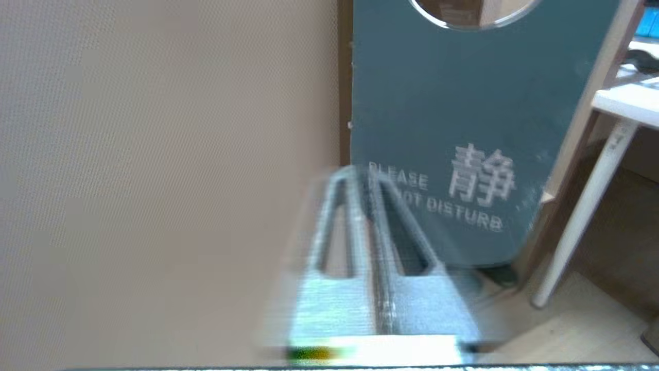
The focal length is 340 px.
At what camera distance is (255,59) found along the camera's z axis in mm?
172

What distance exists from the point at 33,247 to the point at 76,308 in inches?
2.08

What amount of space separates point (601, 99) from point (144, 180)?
2.977 feet

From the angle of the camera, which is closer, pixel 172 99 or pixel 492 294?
pixel 172 99

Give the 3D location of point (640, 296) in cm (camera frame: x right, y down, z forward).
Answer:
(104.5, 34.7, 113.2)

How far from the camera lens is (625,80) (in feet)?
2.48

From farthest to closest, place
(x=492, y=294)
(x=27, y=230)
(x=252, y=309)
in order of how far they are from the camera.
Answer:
1. (x=492, y=294)
2. (x=252, y=309)
3. (x=27, y=230)

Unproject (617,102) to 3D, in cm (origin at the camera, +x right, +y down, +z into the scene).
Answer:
(60.6, -19.3, 70.6)

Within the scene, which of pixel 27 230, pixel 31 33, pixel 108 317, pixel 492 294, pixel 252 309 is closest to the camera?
pixel 31 33

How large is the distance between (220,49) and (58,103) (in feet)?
0.26

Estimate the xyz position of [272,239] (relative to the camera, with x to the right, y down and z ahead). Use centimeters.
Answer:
(-4.2, 3.3, 23.6)

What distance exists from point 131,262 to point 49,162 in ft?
0.24

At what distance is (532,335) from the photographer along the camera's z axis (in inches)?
40.98

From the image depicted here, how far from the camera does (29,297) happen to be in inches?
7.80

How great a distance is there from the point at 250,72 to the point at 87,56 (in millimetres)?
72

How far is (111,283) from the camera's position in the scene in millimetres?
212

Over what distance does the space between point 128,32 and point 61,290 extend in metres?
0.16

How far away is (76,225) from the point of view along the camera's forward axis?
0.19 metres

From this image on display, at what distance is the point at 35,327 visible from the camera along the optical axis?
210mm

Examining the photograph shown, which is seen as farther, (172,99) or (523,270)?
(523,270)

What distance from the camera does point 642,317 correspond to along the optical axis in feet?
3.52

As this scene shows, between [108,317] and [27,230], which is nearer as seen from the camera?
[27,230]

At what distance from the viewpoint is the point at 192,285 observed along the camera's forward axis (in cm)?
23.4
